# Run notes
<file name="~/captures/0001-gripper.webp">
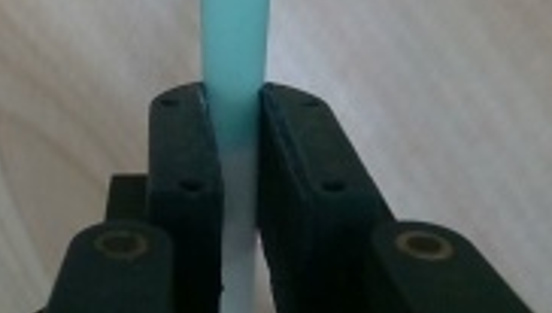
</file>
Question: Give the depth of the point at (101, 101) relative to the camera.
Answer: Roughly 15.1cm

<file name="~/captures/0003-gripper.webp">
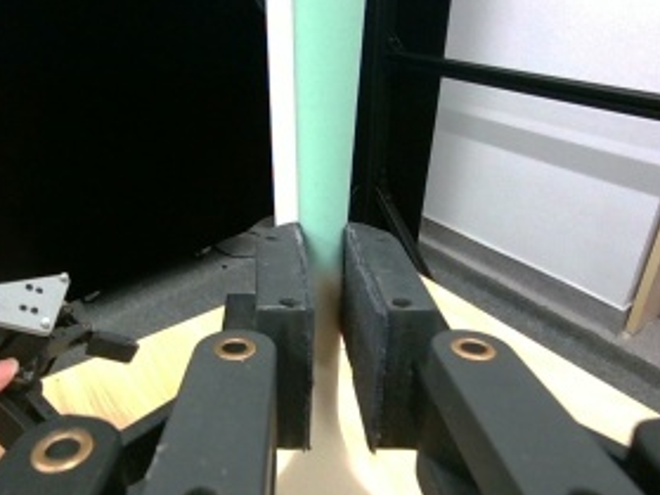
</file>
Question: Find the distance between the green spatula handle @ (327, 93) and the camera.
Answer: Roughly 8.4cm

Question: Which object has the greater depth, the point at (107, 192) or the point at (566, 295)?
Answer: The point at (566, 295)

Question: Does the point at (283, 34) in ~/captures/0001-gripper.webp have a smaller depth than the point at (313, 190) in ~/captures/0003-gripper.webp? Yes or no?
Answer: No

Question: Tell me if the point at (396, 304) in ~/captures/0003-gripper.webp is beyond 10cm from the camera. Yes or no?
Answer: No

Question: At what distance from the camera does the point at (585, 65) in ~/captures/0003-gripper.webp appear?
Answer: Roughly 146.7cm

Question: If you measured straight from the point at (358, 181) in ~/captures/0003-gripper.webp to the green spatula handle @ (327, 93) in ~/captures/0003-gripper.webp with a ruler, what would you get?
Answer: Roughly 162.0cm

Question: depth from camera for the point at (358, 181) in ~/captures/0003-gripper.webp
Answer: Roughly 169.0cm

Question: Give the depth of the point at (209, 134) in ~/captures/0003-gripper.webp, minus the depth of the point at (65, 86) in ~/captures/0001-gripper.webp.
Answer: 145.1cm

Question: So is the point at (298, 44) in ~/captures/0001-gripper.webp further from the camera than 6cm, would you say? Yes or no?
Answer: Yes

